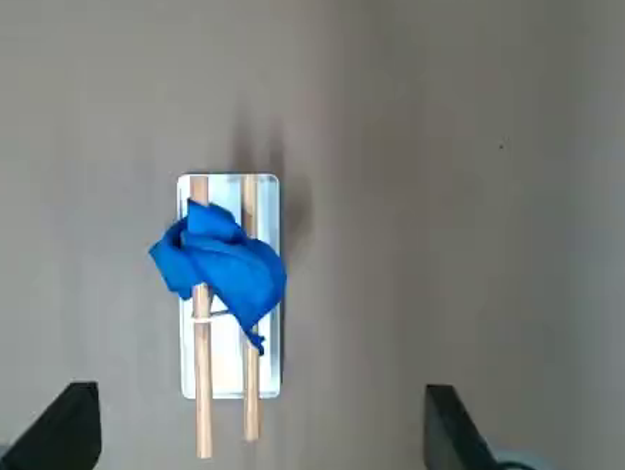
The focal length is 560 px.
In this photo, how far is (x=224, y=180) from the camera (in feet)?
1.914

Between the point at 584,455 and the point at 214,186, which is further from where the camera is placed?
the point at 584,455

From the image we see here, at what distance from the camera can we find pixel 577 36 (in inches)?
23.37

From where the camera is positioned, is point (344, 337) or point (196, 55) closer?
point (196, 55)

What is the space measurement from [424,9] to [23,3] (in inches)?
16.50

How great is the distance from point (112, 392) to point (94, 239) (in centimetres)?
16.8

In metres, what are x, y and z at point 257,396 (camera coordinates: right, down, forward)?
(-0.052, 0.152, 0.527)

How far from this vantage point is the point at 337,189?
595 mm

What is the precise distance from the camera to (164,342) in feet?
1.970

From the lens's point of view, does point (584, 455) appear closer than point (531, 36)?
No

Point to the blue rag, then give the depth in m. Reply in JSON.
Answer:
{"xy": [219, 262], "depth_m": 0.442}

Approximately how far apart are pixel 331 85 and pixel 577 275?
34.2 cm

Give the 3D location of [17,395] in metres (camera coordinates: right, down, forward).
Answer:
(-0.321, 0.174, 0.596)

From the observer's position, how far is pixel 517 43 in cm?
59.0

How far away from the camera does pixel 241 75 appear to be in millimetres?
575

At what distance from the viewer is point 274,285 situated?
473 millimetres

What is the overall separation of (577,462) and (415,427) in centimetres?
19.2

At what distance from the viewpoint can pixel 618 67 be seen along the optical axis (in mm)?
600

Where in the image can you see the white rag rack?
[270, 355]
